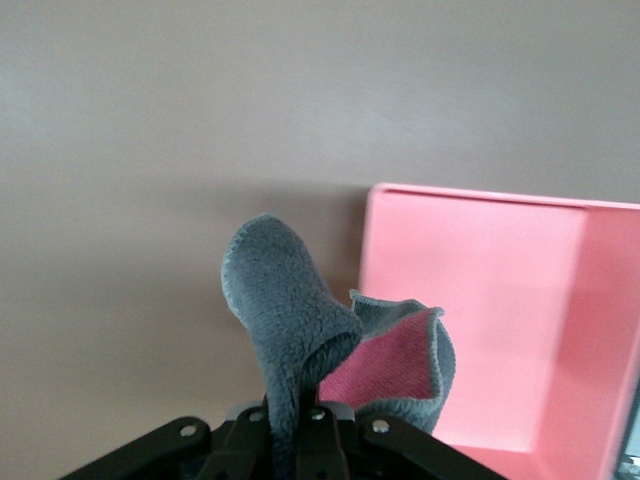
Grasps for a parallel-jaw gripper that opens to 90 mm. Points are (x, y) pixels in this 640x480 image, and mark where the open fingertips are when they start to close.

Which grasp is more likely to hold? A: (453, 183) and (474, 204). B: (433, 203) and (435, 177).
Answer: B

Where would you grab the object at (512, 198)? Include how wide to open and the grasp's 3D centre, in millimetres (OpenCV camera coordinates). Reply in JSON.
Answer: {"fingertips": [[458, 207], [462, 179]], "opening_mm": 28, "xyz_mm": [142, -50, 398]}

